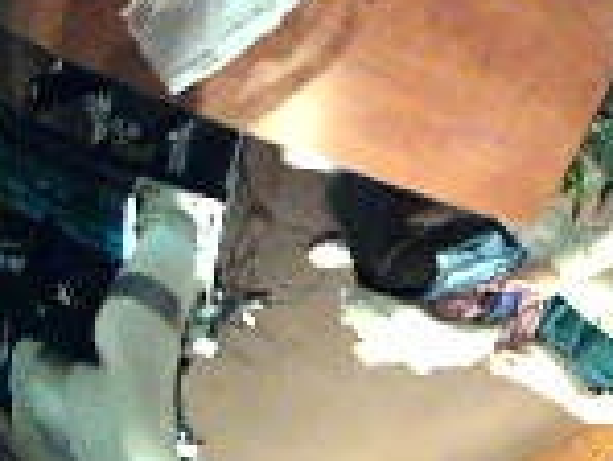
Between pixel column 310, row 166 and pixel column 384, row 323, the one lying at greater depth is pixel column 310, row 166.
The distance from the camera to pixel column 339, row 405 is 75 inches.
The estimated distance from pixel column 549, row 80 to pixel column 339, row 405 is 81 inches.
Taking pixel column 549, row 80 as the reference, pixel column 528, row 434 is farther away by 99 inches.
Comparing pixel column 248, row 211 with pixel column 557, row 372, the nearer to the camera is pixel column 557, row 372.
